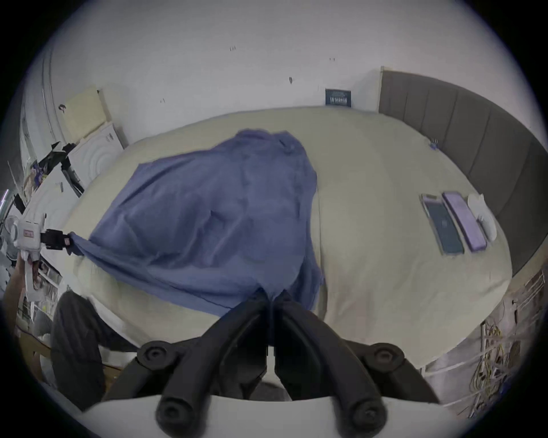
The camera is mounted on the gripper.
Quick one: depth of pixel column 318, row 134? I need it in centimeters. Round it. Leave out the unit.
49
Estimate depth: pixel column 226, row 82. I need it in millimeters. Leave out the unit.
793
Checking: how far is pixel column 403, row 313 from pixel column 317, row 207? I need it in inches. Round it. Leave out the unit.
9
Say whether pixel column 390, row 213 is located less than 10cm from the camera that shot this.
no
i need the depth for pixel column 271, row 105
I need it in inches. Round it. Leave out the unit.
36
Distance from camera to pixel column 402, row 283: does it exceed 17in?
no
